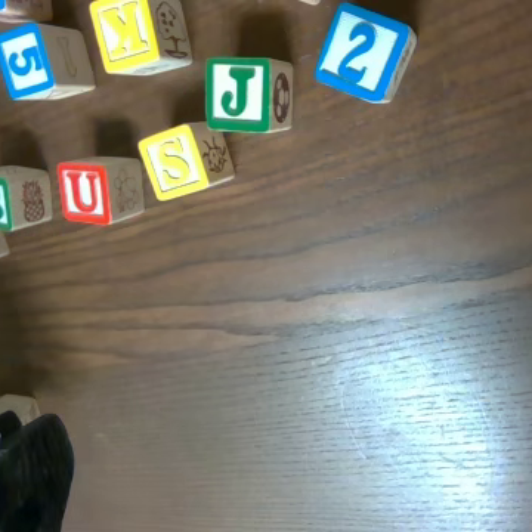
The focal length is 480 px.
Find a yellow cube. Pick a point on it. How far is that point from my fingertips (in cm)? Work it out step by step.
Where the fingertips would meet: at (295, 440), depth: about 9.5 cm
Yellow cube: at (142, 34), depth: about 20.7 cm
Ahead = object depth - fingertip depth = 20.7 - 9.5 = 11.2 cm
Right of the fingertips: about -6.7 cm
Down from the fingertips: about -13.5 cm
Straight-line distance = sqrt(ahead^2 + right^2 + down^2) = sqrt(11.2^2 + (-6.7)^2 + (-13.5)^2) = 18.8 cm
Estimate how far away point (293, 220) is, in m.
0.246
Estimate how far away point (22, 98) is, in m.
0.238
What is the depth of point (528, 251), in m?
0.215
